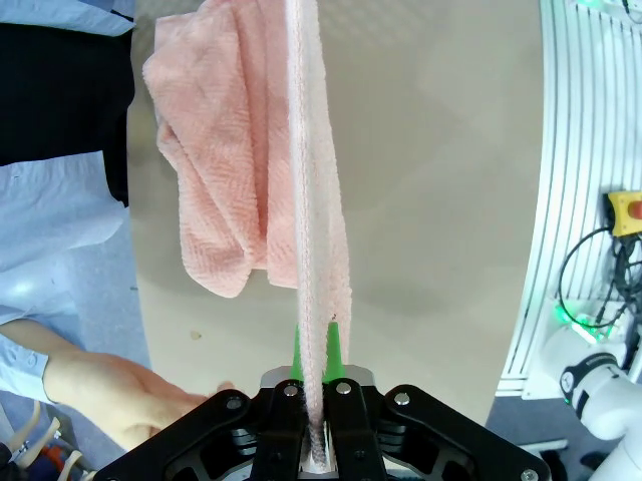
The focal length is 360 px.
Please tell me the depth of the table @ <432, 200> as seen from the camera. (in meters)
Roughly 0.453 m.

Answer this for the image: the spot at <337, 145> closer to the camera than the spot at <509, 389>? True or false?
True.

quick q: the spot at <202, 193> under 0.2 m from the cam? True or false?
False.

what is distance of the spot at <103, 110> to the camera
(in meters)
That's 0.432 m.

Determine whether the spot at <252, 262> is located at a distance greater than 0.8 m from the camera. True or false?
False.

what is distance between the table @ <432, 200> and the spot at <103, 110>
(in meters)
I'd say 0.476 m.

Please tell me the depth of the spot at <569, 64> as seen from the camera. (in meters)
About 0.491 m from the camera.

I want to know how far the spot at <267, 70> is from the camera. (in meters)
Maybe 0.433 m.

